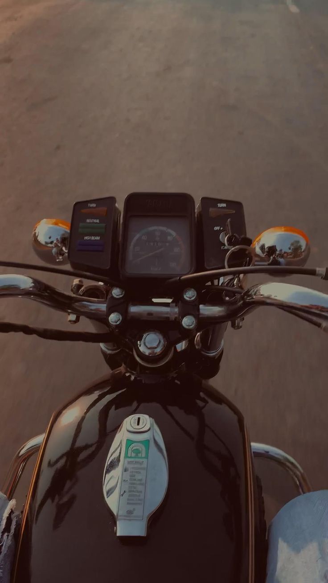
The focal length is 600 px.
Whats the length of the fuel tank sticker
[A] 205 millimetres
[B] 84 millimetres
[C] 131 millimetres
-> B
How long is the fuel cap, as best you can tell?
[A] 132 millimetres
[B] 74 millimetres
-> A
Tell me how wide the fuel tank sticker is. Answer in millimetres.
-> 26 millimetres
